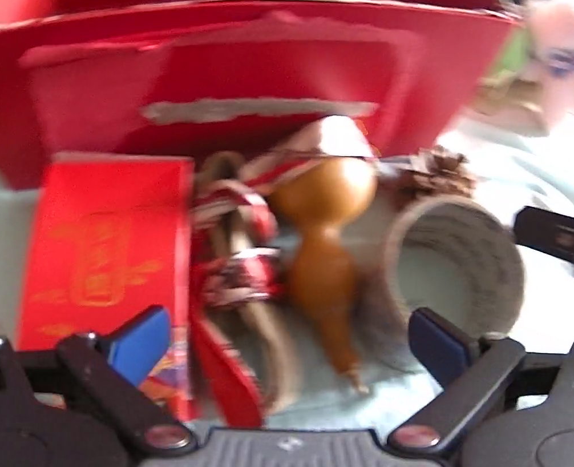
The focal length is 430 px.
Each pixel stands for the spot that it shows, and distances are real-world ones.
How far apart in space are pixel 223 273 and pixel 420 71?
5.77 inches

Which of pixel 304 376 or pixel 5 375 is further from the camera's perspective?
pixel 304 376

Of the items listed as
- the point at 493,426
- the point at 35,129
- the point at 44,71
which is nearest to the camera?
the point at 493,426

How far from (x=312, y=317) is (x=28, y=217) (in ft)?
0.60

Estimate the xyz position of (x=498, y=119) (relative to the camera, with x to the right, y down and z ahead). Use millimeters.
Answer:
(167, -88, 296)

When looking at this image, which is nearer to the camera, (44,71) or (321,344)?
(44,71)

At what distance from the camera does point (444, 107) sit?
0.797ft

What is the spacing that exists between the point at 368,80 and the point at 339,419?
0.18 m

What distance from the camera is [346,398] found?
0.694 feet

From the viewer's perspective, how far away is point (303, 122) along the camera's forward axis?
0.23 meters

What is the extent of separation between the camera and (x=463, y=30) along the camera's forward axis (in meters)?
0.18

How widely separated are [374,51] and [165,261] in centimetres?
13.8

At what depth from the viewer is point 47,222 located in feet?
0.60

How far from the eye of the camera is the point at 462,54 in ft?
0.65

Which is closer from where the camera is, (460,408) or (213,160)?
(460,408)

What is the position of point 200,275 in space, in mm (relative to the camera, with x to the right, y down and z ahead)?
(-42, 21, 204)

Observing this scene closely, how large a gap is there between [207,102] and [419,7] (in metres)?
0.11

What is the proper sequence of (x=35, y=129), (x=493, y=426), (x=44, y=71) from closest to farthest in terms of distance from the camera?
(x=493, y=426) < (x=44, y=71) < (x=35, y=129)

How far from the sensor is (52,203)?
0.610ft

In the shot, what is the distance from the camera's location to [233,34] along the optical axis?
16.3 cm

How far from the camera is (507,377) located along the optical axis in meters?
0.08

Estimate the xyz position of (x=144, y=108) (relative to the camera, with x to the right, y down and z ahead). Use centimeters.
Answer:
(-7.1, -6.1, 19.5)

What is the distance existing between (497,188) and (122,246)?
24.0cm
